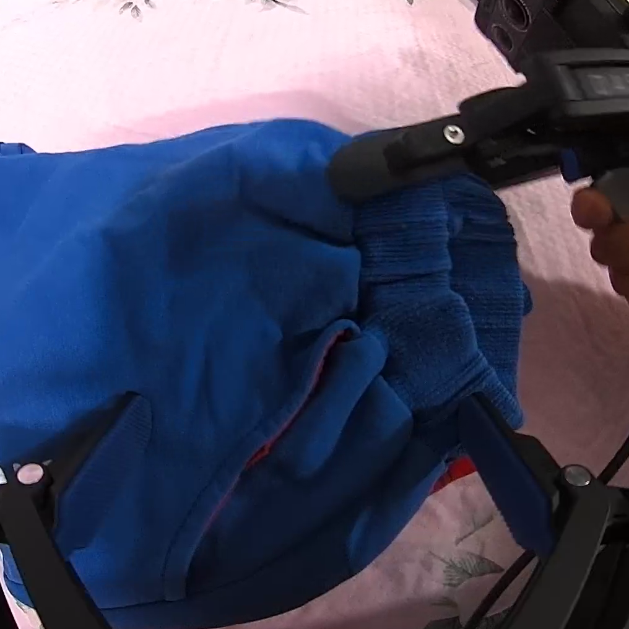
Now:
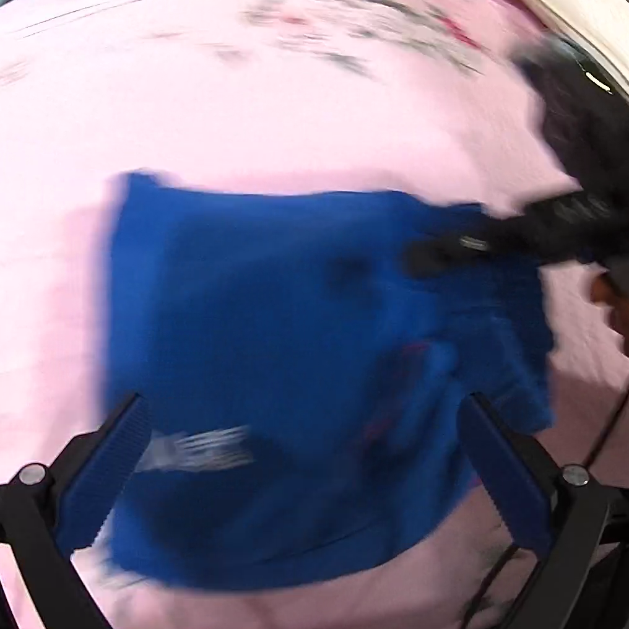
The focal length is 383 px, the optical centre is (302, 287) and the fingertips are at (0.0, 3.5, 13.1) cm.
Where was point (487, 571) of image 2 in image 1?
[453, 589]
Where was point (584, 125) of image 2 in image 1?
[551, 3]
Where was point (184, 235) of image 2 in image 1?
[37, 206]
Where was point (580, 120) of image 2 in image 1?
out of view
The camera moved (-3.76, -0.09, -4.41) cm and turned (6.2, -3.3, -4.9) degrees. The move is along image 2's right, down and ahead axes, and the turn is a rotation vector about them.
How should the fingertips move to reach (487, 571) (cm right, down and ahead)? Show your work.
Match in image 1: (453, 589)
Lens distortion: significant, but it mostly cancels in the depth
With the camera's turn undone = (453, 589) rotated by (-6.2, 3.3, 4.9) degrees = (464, 687)
Disparity in y = 687 - 571 = 116 px
Pixels from centre = 687 - 287 = 400 px
Depth = (focal length * move down - pixels from centre * move ahead) / disparity = (383 * (-0.09) - 400 * (-4.41)) / 116 = (-34.47 - (-1764)) / 116 = 1729.53 / 116 = 14.9 cm
Right of the camera ≈ 10.2 cm
Down from the camera ≈ 15.7 cm
Offset = (right, down, depth) - fingertips = (10.2, 15.7, 14.9) - (0.0, 3.5, 13.1) = (10.2, 12.2, 1.8) cm
Between the fingers? no
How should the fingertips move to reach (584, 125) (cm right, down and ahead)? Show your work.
Match in image 1: (551, 3)
Lens distortion: too large to triangulate
Depth by eye ≈ 13.8 cm
Right of the camera ≈ 13.9 cm
Down from the camera ≈ -8.0 cm
Offset = (right, down, depth) - fingertips = (13.9, -8.0, 13.8) - (0.0, 3.5, 13.1) = (13.9, -11.5, 0.7) cm
Between the fingers? no
